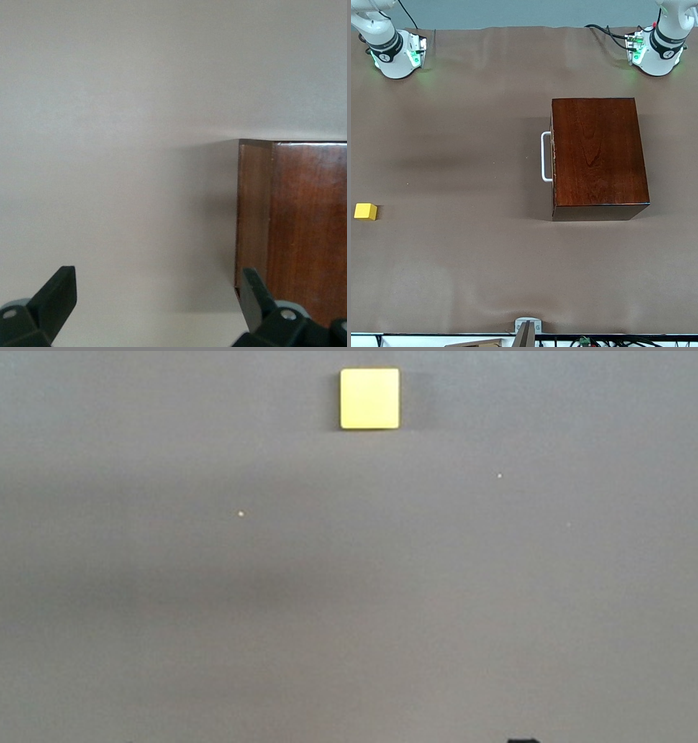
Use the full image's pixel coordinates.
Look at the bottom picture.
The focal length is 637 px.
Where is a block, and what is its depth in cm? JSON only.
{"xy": [368, 401], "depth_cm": 54.7}
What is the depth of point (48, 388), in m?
0.582
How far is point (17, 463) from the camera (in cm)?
59.7
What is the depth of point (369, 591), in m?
0.616
